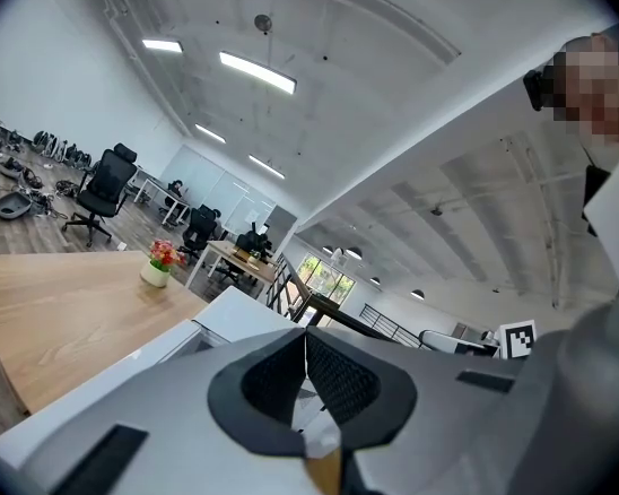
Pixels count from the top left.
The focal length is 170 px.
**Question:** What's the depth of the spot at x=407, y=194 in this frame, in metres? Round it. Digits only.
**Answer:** 3.3

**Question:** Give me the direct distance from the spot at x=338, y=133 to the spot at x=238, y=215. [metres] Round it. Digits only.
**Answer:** 3.7

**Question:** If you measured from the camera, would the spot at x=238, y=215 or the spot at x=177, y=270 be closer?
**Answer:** spot at x=177, y=270

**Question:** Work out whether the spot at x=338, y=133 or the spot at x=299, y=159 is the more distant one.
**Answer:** spot at x=299, y=159

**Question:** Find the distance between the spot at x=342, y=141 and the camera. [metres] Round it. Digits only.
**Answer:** 3.1

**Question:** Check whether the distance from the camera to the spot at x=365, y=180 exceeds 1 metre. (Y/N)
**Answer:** Y.

